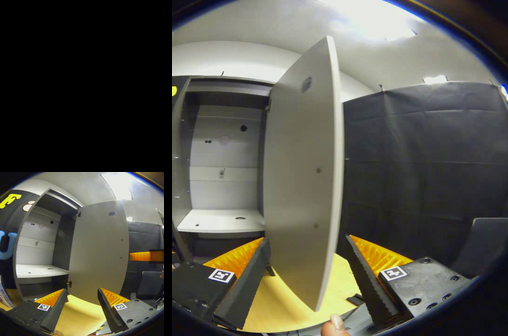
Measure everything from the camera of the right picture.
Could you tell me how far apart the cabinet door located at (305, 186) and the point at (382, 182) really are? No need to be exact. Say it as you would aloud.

thirty-three inches

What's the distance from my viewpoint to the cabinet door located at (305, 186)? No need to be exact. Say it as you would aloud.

ten inches

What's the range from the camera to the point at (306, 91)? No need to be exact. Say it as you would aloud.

ten inches

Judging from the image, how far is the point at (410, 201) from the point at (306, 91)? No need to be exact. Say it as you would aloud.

thirty-five inches

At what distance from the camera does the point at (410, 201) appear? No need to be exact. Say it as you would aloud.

thirty-four inches

